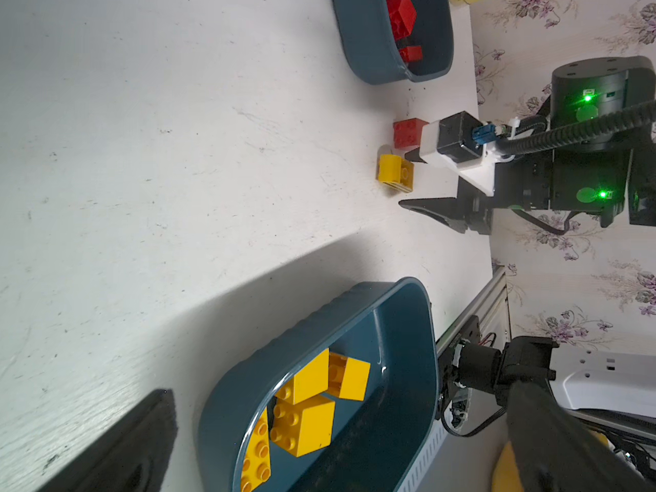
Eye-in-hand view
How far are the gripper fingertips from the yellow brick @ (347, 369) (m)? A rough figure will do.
0.23 m
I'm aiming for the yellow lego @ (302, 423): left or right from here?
Left
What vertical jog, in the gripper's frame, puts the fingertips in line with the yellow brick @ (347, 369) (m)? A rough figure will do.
0.17 m down
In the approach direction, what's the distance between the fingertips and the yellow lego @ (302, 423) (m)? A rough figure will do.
0.11 m
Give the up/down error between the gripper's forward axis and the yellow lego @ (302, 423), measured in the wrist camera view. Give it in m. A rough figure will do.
0.17 m down
